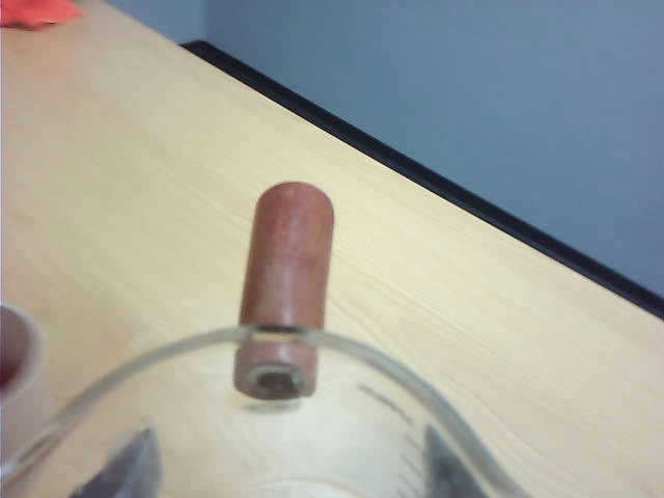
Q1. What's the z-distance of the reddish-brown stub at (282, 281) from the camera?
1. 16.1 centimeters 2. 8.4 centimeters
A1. 2

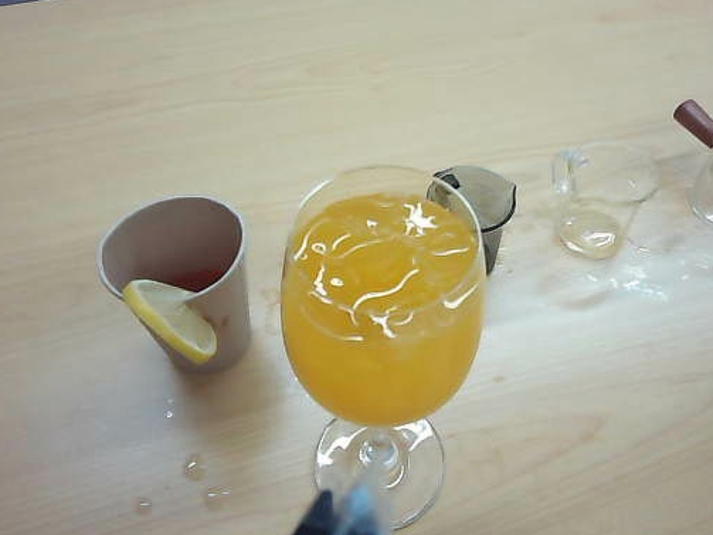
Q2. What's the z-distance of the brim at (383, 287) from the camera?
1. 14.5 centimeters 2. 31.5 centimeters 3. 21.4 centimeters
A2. 3

